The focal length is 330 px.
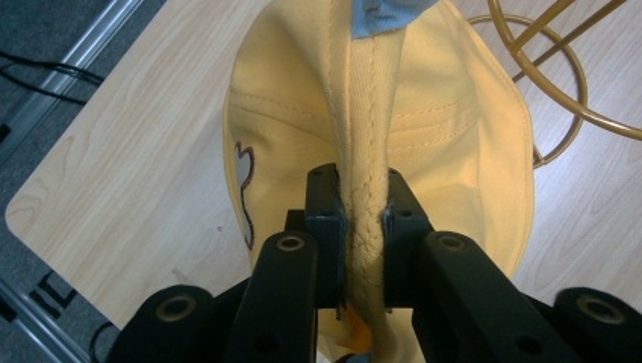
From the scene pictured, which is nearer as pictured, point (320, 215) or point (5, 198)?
point (320, 215)

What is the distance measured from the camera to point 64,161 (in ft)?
1.148

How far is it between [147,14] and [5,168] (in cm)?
65.5

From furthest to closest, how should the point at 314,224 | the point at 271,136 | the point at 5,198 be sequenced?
the point at 5,198 > the point at 271,136 > the point at 314,224

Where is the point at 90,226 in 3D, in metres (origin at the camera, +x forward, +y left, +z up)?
(0.341, 0.242, -0.046)

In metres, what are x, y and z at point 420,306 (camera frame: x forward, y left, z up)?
(0.077, -0.023, -0.029)

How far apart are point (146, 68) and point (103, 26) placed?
0.921 metres

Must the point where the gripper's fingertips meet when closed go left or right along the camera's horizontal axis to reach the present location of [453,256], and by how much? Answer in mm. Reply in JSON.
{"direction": "right", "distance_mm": 18}

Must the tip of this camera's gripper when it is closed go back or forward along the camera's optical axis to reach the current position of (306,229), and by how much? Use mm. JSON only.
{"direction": "back", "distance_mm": 33}

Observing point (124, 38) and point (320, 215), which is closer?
point (320, 215)

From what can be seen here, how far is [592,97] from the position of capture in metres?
0.311

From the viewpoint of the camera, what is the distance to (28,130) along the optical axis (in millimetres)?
1023

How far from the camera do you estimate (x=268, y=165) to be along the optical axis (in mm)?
152

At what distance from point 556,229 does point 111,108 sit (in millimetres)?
464

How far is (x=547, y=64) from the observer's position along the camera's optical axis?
31.7 centimetres

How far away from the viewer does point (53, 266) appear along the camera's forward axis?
0.341 m

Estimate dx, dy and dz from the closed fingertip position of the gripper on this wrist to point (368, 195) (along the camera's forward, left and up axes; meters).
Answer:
(-0.030, -0.002, 0.004)

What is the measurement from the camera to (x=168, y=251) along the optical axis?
1.091 feet

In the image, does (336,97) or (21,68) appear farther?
(21,68)

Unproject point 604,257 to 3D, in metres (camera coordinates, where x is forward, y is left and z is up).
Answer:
(0.299, -0.260, -0.070)

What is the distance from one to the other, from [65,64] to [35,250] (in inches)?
37.84

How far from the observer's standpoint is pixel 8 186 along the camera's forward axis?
3.319 feet

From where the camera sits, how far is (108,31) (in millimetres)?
1028

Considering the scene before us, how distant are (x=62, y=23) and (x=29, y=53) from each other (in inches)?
5.68

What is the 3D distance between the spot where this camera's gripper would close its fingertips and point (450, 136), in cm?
6.5

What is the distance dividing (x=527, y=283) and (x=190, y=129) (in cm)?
36.2

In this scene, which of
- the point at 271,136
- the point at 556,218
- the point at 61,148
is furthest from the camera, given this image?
the point at 61,148
